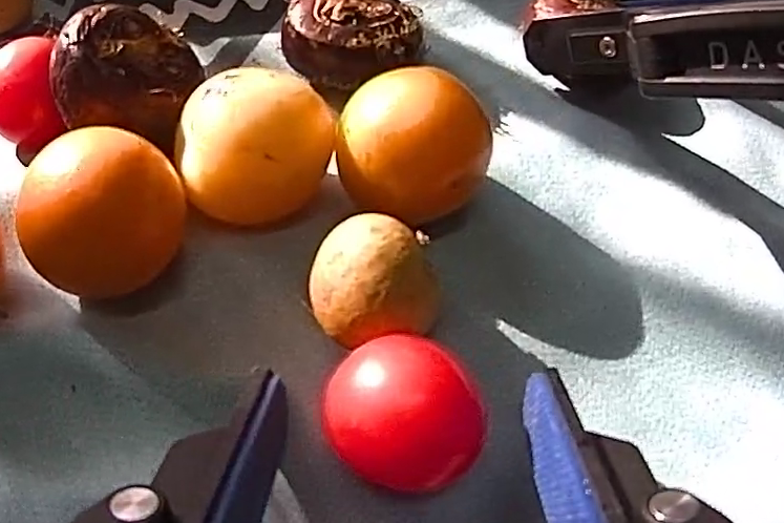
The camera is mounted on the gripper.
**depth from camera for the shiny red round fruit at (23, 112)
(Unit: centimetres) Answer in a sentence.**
Measured from the camera, the shiny red round fruit at (23, 112) is 14.8 centimetres away.

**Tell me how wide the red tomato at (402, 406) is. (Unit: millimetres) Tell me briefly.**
Width-wise, the red tomato at (402, 406) comes in at 30 millimetres.

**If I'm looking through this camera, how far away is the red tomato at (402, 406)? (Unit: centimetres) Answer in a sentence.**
From the lens, the red tomato at (402, 406) is about 10.9 centimetres away.

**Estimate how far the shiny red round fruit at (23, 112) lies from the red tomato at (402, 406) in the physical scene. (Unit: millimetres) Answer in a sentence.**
The straight-line distance between the red tomato at (402, 406) and the shiny red round fruit at (23, 112) is 123 millimetres.

